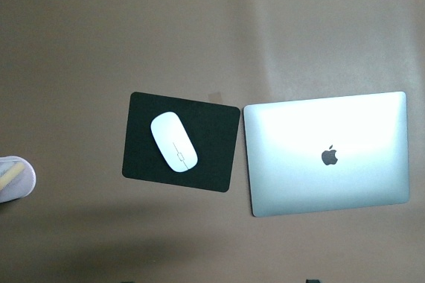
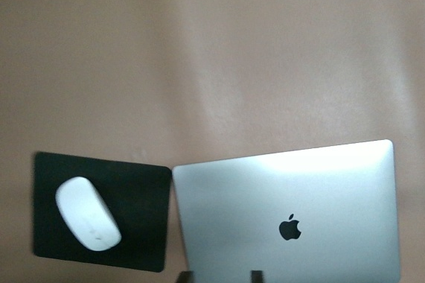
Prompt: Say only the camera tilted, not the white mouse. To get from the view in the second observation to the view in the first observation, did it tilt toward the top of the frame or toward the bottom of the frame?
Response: Toward the bottom of the frame.

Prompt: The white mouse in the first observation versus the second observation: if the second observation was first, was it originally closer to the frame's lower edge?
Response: Yes.

